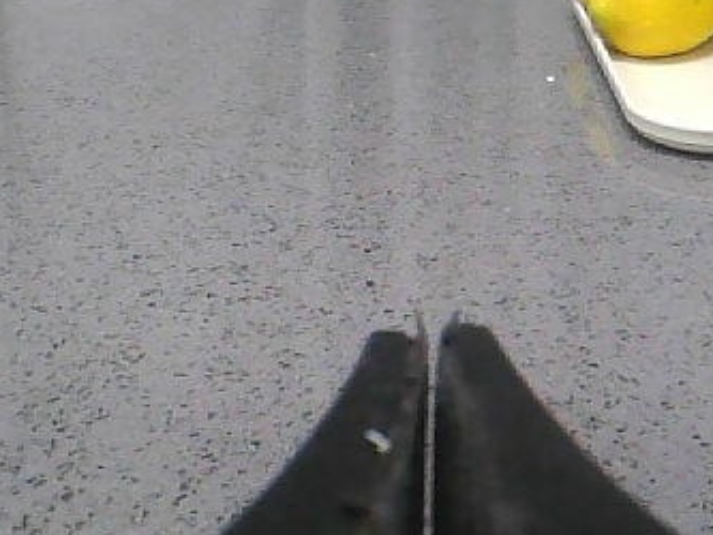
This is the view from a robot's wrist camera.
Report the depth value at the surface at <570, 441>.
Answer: From the lens, the surface at <570, 441> is about 3.6 inches away.
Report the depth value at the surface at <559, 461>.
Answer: From the lens, the surface at <559, 461> is about 3.5 inches away.
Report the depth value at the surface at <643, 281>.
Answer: From the lens, the surface at <643, 281> is about 12.6 inches away.
